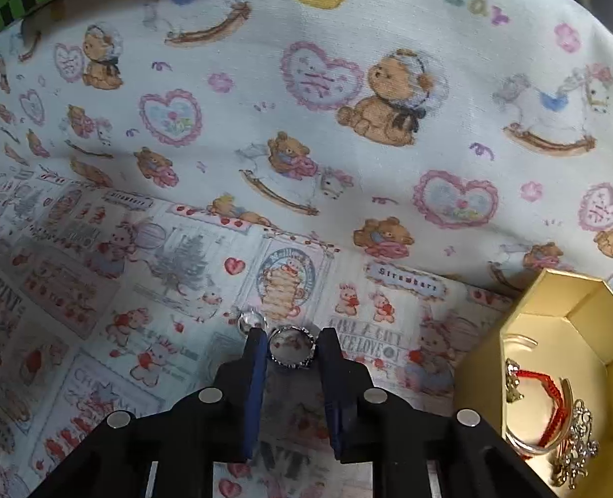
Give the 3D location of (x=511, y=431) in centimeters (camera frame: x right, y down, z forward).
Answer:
(9.6, 8.2, 9.7)

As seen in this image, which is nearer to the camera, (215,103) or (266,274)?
(215,103)

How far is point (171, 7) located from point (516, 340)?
213 mm

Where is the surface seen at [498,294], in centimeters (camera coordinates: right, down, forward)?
(10.7, 2.4, 14.5)

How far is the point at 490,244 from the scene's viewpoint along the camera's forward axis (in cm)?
12.4

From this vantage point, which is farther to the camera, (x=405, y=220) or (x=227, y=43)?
(x=405, y=220)

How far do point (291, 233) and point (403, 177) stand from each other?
0.227 ft

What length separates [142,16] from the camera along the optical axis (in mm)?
81

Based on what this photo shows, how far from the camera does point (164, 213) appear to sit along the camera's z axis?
16.6 cm

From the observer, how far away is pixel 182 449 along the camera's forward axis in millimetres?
54

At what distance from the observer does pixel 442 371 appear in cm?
12.1

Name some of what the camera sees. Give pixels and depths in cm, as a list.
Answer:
- printed cloth [93, 301]: 12.8 cm

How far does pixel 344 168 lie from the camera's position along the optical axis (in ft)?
0.40

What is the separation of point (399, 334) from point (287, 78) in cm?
11.5

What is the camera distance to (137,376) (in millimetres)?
111

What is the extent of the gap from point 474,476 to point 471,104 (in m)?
0.10

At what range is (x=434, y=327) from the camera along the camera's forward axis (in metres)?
0.13
